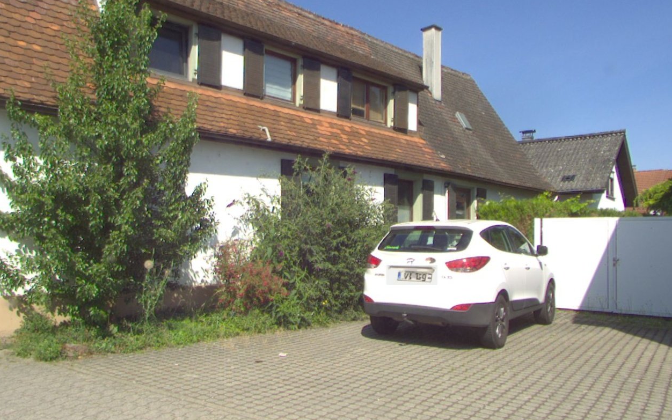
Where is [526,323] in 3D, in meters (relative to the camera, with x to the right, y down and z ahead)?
(3.25, 1.90, 9.49)

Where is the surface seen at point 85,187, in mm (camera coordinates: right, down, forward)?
(-3111, -274, 6251)

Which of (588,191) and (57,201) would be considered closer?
(57,201)

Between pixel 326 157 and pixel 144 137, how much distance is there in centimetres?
338

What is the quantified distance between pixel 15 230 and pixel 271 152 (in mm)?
4857

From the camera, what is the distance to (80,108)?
262 inches

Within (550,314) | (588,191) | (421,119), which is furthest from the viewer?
(588,191)

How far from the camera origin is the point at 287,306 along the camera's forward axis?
8.39m

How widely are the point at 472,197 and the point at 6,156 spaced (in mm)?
12448

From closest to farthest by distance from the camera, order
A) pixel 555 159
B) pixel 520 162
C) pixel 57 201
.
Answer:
pixel 57 201, pixel 520 162, pixel 555 159

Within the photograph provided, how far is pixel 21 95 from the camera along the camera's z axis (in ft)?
22.1

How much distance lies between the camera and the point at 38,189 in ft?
20.6

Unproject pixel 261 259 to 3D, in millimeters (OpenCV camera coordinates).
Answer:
(-1354, 853, 9320)

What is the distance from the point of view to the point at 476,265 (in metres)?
6.84

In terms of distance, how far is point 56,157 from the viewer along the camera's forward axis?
6.09 m

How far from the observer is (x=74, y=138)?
6.19 meters

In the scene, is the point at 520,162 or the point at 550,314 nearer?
the point at 550,314

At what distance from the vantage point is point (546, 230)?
38.1 ft

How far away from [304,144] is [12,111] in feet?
18.4

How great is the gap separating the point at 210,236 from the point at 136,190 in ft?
3.96

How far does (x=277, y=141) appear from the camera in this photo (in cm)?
999

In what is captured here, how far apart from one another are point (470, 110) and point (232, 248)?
13596 millimetres

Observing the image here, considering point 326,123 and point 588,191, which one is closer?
point 326,123
